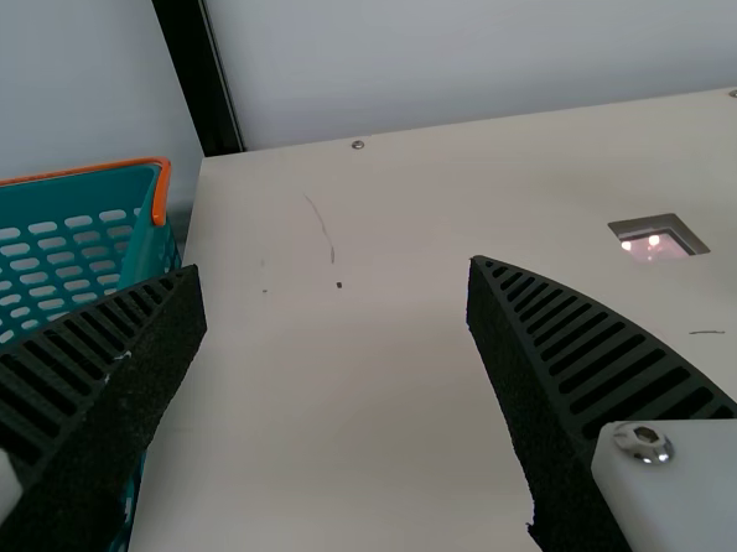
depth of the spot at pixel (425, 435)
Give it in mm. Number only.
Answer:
298
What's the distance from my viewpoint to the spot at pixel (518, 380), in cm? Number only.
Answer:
9.9
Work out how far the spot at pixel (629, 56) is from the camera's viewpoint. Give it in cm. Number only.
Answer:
56.5
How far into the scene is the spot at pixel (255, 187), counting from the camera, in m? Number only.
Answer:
0.479
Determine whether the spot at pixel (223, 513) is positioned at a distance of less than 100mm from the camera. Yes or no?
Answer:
No.
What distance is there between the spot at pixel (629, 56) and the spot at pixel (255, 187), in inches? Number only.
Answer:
18.4
